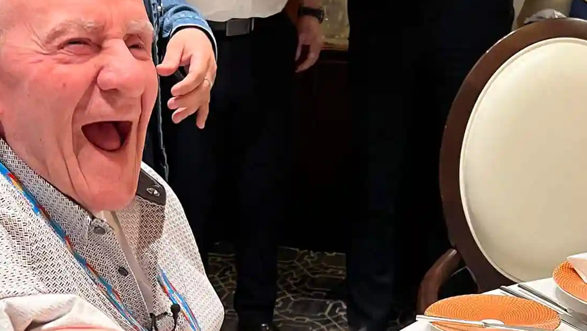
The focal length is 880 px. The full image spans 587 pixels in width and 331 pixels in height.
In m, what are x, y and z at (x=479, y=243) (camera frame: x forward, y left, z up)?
(1.74, -0.36, -0.15)

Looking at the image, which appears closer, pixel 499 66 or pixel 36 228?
pixel 36 228

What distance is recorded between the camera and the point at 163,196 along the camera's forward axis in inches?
49.2

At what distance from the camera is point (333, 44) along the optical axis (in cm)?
326

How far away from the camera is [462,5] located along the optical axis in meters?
2.39

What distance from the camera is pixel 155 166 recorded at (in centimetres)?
177

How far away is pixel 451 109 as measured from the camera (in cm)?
178

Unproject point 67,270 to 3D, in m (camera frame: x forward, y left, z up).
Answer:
(0.97, 0.25, -0.12)

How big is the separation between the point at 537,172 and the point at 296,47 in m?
1.25

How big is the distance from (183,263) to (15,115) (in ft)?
1.22

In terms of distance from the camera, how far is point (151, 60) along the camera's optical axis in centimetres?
110

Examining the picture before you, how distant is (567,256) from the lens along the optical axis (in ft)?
5.70

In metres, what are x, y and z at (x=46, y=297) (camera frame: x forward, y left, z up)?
(0.71, 0.20, -0.11)

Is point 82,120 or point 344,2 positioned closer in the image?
point 82,120

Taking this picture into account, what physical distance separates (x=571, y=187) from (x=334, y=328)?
1.39m

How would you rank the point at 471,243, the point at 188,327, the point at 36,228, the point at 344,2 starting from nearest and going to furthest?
the point at 36,228 → the point at 188,327 → the point at 471,243 → the point at 344,2

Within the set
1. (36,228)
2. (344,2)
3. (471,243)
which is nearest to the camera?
(36,228)

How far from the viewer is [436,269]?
5.64ft

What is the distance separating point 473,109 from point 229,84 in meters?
1.02

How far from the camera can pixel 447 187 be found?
1.75 meters

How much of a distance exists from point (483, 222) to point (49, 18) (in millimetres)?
1048

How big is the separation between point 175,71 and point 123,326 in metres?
0.68

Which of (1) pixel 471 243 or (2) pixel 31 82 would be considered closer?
(2) pixel 31 82
